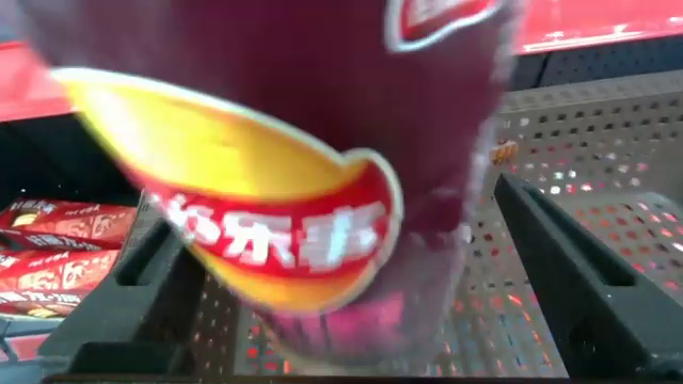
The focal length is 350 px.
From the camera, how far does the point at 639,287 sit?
0.248 feet

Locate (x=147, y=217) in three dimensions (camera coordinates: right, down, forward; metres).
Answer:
(-0.106, 0.014, 0.192)

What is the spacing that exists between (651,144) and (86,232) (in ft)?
2.053

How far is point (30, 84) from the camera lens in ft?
0.673

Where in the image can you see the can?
[320,160]

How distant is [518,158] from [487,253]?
0.067m

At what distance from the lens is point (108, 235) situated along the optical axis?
48.7 centimetres

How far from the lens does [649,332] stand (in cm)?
6.6

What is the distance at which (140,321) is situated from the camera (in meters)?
0.067

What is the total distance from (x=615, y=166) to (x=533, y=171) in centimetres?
5.2

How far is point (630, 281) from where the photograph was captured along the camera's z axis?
78 mm

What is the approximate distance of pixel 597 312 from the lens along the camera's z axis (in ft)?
0.243

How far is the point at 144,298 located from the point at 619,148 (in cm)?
27.0

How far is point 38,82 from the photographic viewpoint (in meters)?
0.204

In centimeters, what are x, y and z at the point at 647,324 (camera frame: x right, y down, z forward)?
(6.0, 2.6, 6.7)
